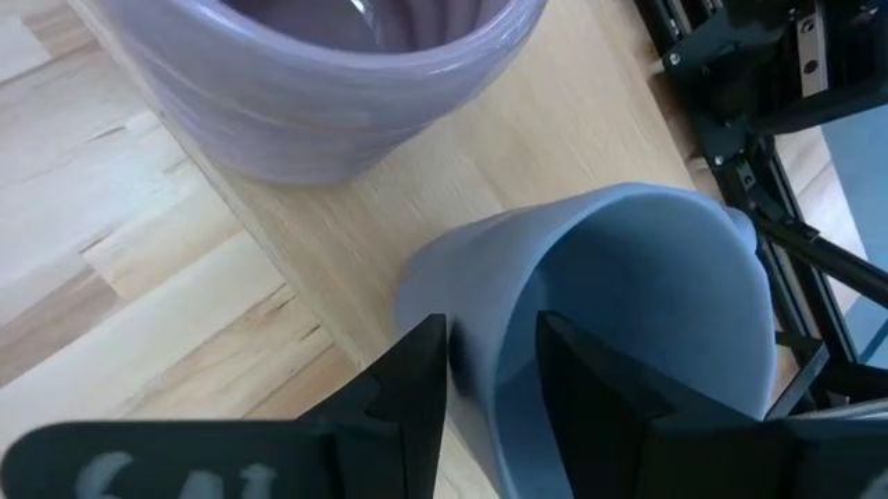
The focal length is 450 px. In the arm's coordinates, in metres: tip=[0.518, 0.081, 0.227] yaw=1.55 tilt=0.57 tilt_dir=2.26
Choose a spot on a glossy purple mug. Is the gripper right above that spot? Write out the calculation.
Glossy purple mug: pixel (300, 83)
Spot straight below the gripper: (396, 305)
Offset right in the image ≈ -0.048 m
Offset up in the image ≈ 0.043 m
Image right, in the arm's axes = (cos(yaw), sin(yaw)) = (cos(1.55), sin(1.55)) = (0.021, 1.000)
Image up, in the arm's axes = (-sin(yaw), cos(yaw)) = (-1.000, 0.021)
Move = offset right · image right + offset up · image up = -0.048 · (0.021, 1.000) + 0.043 · (-1.000, 0.021) = (-0.044, -0.047) m
New position = tip + move = (0.518, 0.081) + (-0.044, -0.047) = (0.474, 0.034) m
Length of the move = √((-0.044)² + (-0.047)²) = 0.064 m
Lined up (within 0.02 m)? 0.064 ≥ 0.02, so no
